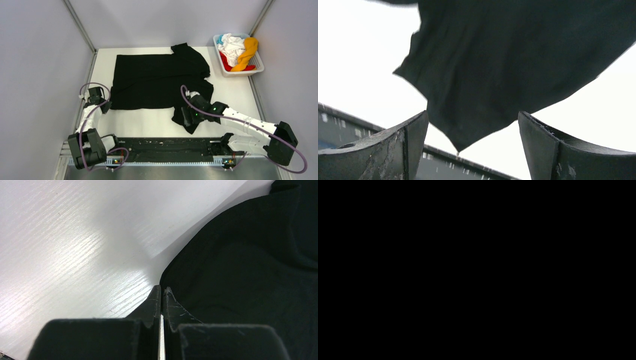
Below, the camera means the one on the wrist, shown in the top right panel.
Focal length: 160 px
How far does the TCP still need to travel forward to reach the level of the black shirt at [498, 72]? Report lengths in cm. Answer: It's 7 cm.
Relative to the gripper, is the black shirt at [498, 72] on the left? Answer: No.
